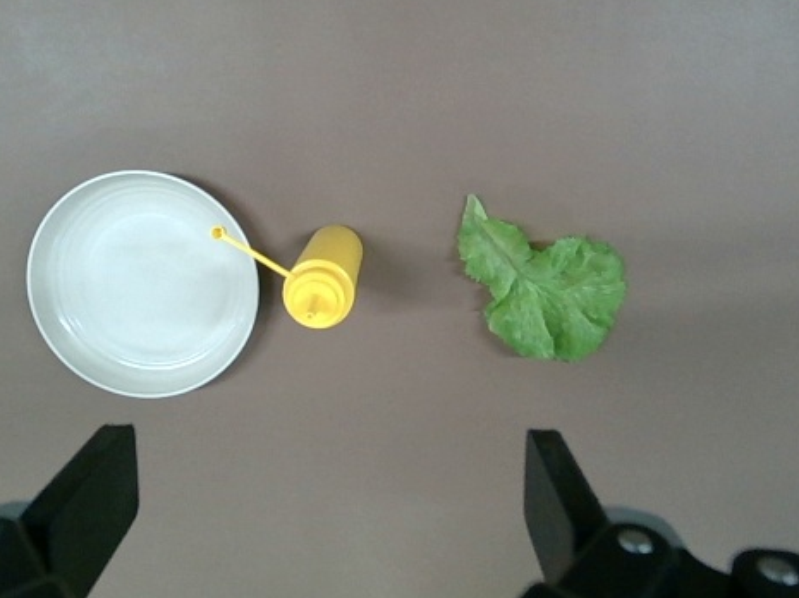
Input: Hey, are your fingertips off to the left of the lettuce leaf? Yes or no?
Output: yes
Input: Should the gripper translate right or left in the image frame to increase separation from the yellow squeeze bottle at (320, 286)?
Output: right
